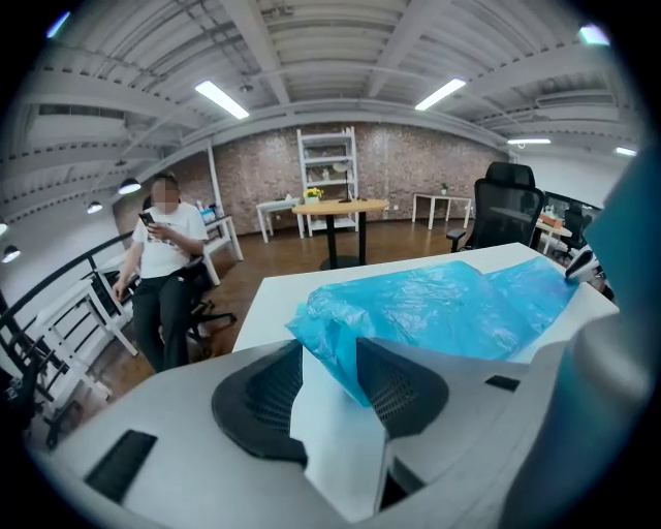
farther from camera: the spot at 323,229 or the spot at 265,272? spot at 323,229
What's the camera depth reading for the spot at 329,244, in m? 1.53
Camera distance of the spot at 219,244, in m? 3.22
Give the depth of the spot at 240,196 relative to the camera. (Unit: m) 3.21
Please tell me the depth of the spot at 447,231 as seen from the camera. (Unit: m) 2.76
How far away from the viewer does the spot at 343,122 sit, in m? 2.68
